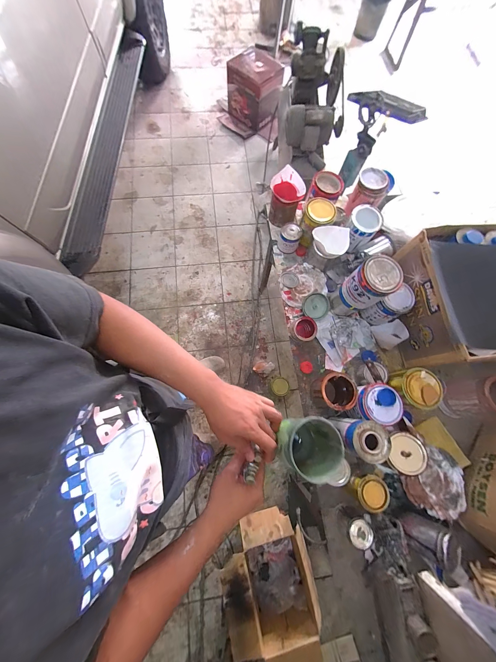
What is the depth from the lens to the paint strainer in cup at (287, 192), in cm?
83.1
